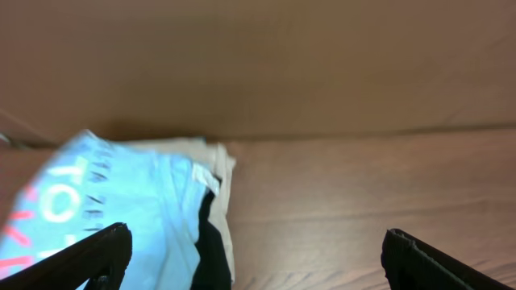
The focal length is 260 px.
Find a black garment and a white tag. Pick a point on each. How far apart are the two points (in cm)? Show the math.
Black garment: pixel (212, 276), depth ≈ 32.8 cm
White tag: pixel (201, 174), depth ≈ 34.3 cm
Difference across the image ≈ 12.9 cm
Depth difference = 34.3 − 32.8 = 1.5 cm
Straight-line distance = √(difference across the image² + depth difference²) = √(12.9² + 1.5²) = 13.0 cm
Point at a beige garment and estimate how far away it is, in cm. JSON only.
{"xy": [210, 155], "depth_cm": 45.4}
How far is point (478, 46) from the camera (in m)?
0.335
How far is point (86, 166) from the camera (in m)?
0.294
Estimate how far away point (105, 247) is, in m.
0.080
